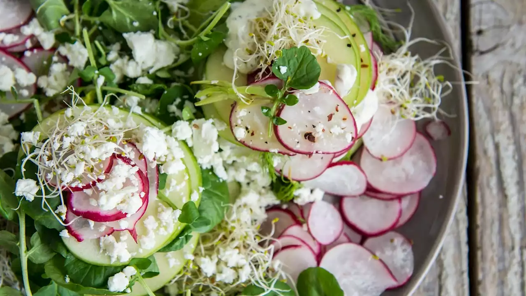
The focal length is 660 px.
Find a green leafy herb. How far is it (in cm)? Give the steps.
Pixel: (297, 68)
Endpoints: (276, 59), (319, 77)
Apparent span = √((319 - 276)² + (77 - 59)²) = 47 px
Actual span ≈ 2.0 cm
Distance = focal length × actual span / apparent span = 660 × 2.0 / 47 = 28.1 cm
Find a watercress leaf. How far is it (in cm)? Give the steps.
Pixel: (61, 272)
Endpoints: (44, 268), (123, 293)
Apparent span = √((123 - 44)² + (293 - 268)²) = 83 px
Actual span ≈ 3.7 cm
Distance = focal length × actual span / apparent span = 660 × 3.7 / 83 = 29.4 cm
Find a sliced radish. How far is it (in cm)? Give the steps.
Pixel: (317, 123)
Endpoints: (274, 128), (354, 119)
Apparent span = √((354 - 274)² + (128 - 119)²) = 81 px
Actual span ≈ 3.6 cm
Distance = focal length × actual span / apparent span = 660 × 3.6 / 81 = 29.3 cm
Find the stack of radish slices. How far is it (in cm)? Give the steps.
Pixel: (91, 197)
Endpoints: (68, 232), (147, 164)
Apparent span = √((147 - 68)² + (232 - 164)²) = 104 px
Actual span ≈ 4.5 cm
Distance = focal length × actual span / apparent span = 660 × 4.5 / 104 = 28.6 cm
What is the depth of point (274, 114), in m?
0.29
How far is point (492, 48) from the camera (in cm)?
37.0
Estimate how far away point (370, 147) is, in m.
0.34
